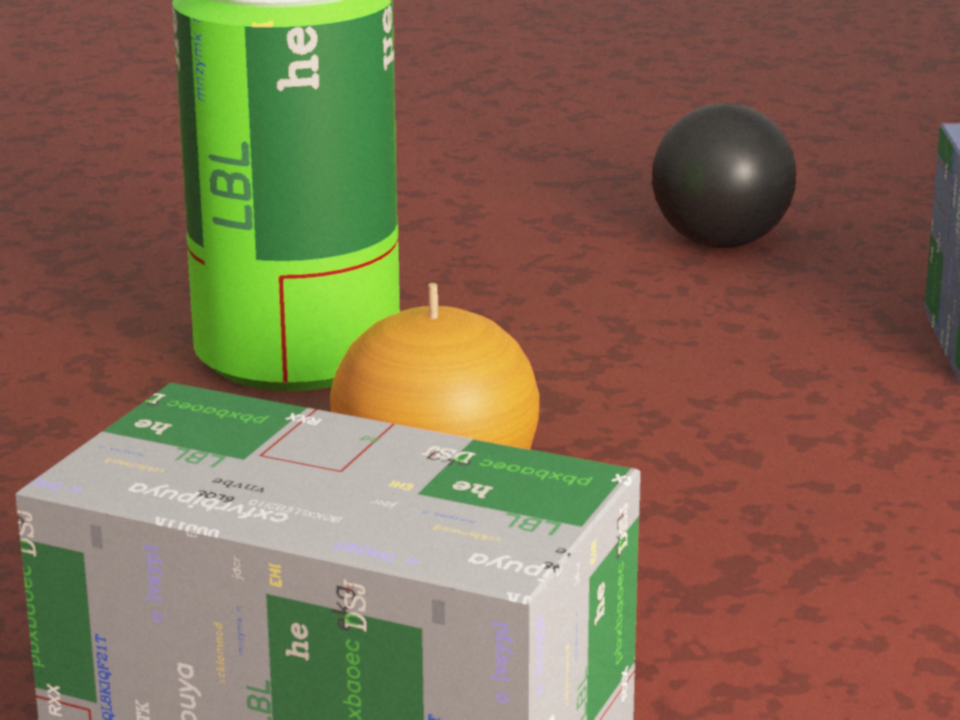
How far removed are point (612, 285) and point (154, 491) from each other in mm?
352

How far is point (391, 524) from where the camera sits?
46.8 centimetres

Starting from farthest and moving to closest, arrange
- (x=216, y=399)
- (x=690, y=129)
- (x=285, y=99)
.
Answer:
(x=690, y=129)
(x=285, y=99)
(x=216, y=399)

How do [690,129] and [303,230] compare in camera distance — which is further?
[690,129]

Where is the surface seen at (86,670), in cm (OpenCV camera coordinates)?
(-9.2, 7.2, 49.6)

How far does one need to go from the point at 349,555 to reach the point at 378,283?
268 millimetres

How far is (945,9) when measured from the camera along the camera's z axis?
3.917 ft

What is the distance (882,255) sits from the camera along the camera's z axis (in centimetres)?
83.5

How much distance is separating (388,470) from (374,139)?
0.735 feet

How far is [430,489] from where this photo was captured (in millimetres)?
483

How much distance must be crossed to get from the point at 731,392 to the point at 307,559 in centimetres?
28.8

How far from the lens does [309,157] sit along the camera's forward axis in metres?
0.681

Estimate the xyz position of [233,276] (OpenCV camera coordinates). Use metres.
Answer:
(-0.081, -0.028, 0.700)

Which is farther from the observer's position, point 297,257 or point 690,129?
point 690,129

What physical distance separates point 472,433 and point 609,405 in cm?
10.7

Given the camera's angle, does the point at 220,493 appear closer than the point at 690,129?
Yes

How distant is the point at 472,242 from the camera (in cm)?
85.1

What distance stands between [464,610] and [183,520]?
70 millimetres

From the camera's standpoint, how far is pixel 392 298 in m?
0.725

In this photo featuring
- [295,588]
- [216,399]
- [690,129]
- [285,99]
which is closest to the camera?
[295,588]

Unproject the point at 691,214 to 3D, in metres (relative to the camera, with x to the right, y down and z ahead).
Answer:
(0.082, -0.056, 0.819)

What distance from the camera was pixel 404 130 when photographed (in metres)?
0.989

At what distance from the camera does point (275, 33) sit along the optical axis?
663mm
